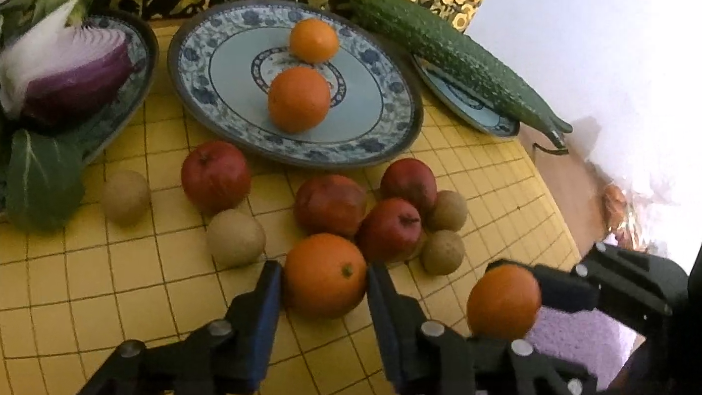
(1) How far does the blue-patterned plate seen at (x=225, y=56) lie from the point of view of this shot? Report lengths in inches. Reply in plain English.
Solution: 7.3 inches.
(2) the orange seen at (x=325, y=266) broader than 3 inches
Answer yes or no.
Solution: No
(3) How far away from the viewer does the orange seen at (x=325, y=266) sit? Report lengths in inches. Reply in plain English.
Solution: Depth: 4.3 inches.
